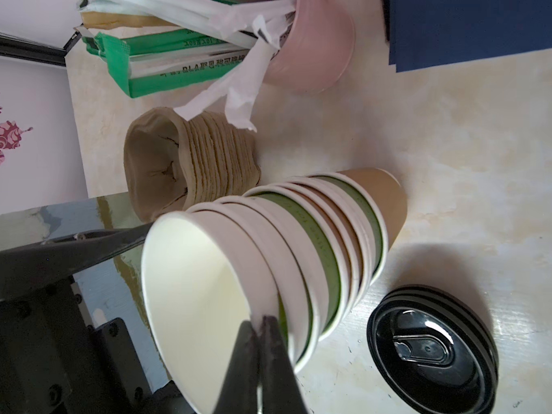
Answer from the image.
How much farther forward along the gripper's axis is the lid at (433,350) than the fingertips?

About 84 mm

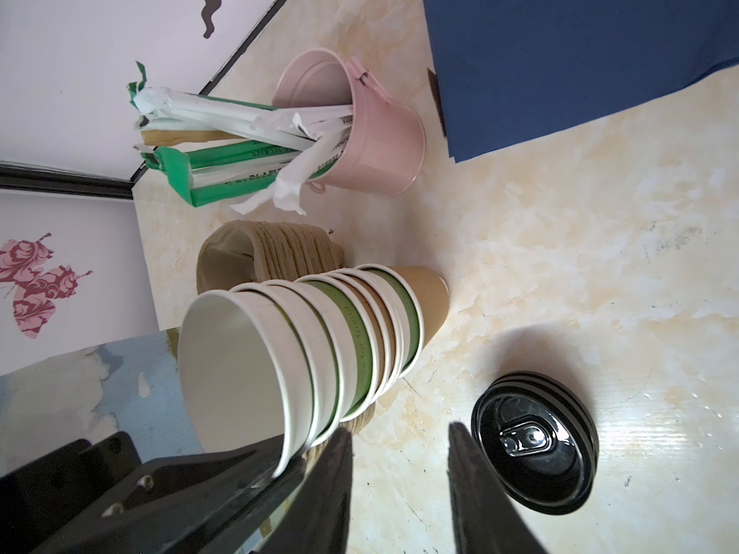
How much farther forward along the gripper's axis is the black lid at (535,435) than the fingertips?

About 105 mm

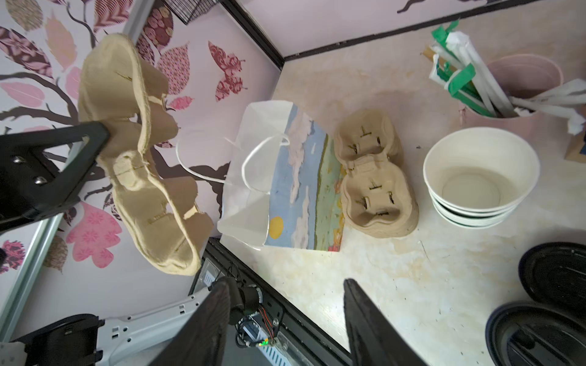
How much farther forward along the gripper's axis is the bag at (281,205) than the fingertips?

About 190 mm

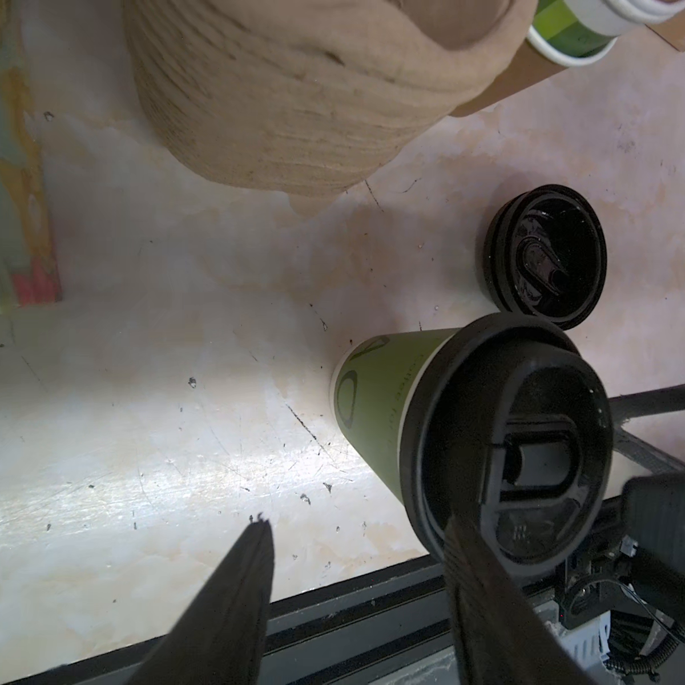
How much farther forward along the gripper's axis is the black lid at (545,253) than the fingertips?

About 203 mm

